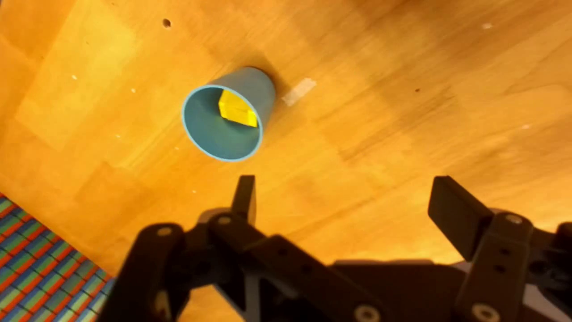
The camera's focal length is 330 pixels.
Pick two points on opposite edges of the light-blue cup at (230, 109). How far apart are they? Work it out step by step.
Actual span ≈ 7.8 cm
Edge pixels: (217, 79), (250, 155)
Apparent span = sqrt((250 - 217)^2 + (155 - 79)^2) = 83 px
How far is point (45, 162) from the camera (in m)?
0.537
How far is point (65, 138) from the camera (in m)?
0.494
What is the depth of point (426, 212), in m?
0.405
